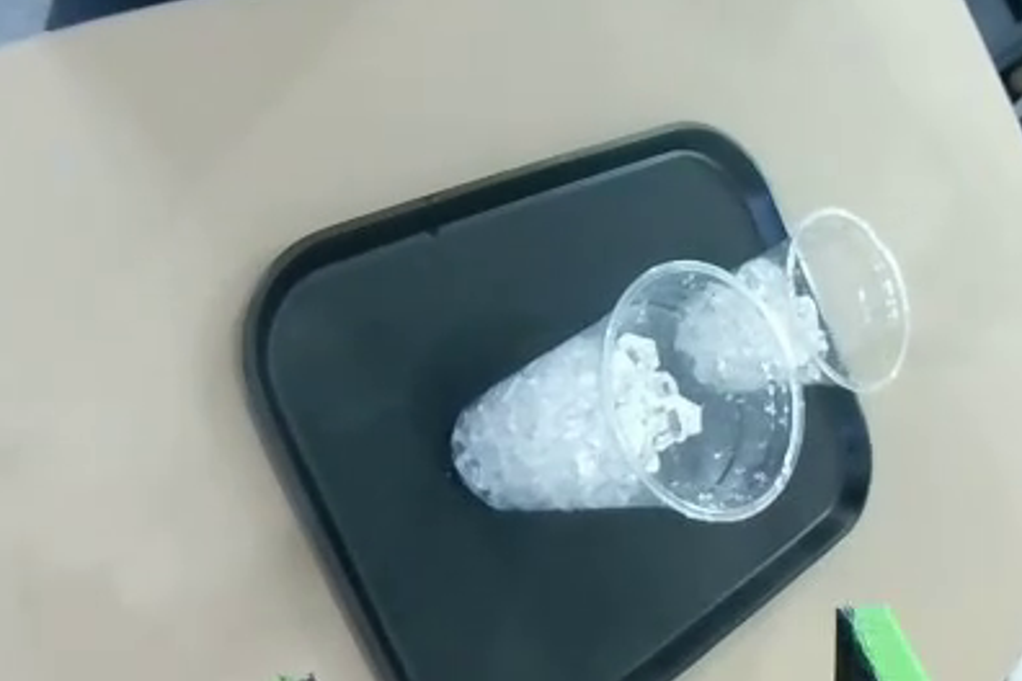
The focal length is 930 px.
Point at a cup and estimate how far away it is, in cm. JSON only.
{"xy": [620, 419], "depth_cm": 31.0}
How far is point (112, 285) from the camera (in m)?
0.36
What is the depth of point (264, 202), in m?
0.40
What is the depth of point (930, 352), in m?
0.66
